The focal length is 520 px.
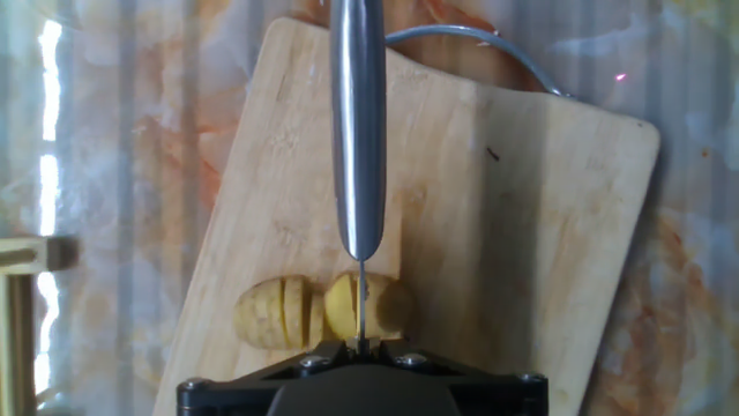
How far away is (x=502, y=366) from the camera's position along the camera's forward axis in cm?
29.9

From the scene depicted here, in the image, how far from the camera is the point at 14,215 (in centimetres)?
32.4

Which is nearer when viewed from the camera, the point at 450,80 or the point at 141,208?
the point at 450,80

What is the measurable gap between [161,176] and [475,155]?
0.19 m

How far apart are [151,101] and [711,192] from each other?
1.116 feet

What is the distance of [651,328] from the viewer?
12.32 inches

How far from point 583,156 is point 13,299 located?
0.35 meters

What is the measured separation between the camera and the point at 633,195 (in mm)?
293

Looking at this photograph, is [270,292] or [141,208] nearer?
[270,292]

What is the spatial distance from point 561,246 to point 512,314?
4.8 centimetres

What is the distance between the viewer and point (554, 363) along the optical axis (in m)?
0.30

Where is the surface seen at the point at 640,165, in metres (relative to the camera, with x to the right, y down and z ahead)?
(0.149, -0.021, 0.292)

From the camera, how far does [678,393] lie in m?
0.31

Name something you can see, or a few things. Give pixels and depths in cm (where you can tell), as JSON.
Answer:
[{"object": "potatoes", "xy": [277, 312], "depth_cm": 28.2}, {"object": "knife", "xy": [359, 127]}]

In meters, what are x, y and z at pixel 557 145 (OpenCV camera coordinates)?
(0.104, -0.033, 0.294)

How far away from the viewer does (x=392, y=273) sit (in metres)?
0.30

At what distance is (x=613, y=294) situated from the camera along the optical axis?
0.29 meters
